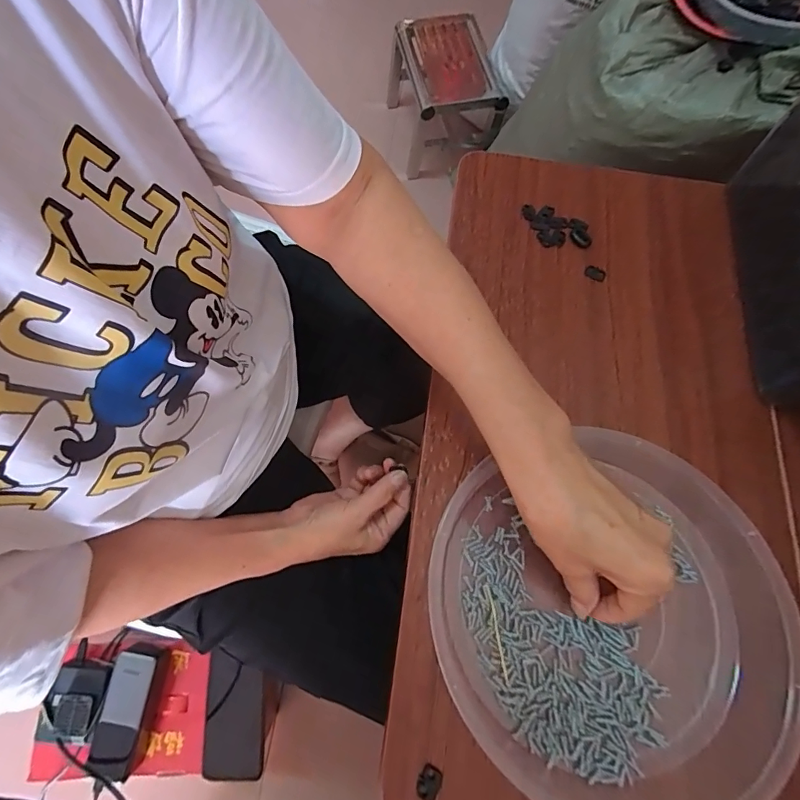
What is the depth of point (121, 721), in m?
0.532
